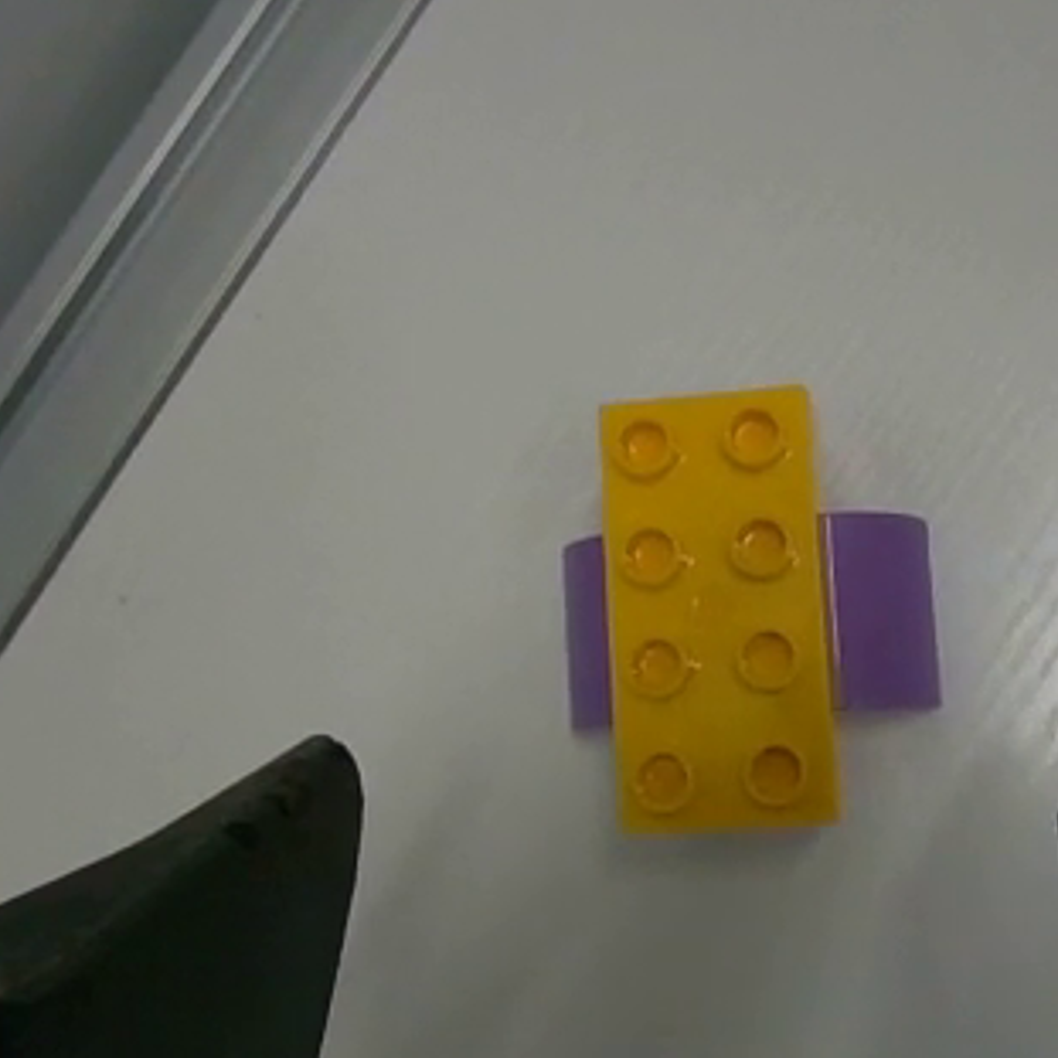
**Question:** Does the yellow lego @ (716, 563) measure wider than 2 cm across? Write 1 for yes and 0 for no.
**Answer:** 1

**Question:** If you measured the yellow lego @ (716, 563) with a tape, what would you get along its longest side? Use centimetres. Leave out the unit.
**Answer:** 6.2

